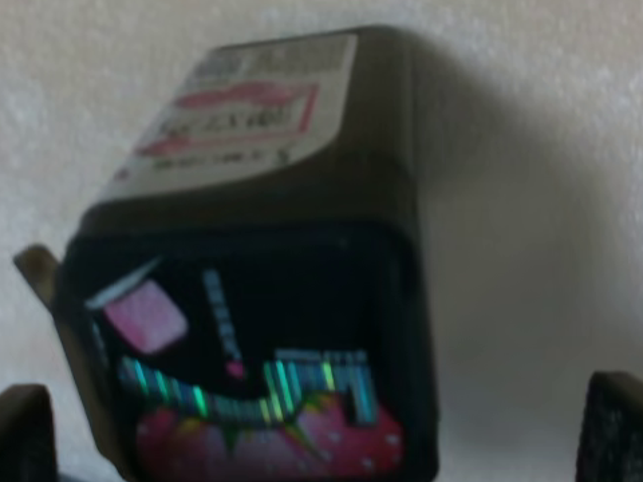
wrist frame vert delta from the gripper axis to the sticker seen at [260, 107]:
Up: 1.8 inches.
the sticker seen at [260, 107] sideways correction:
Left: 0.3 inches.
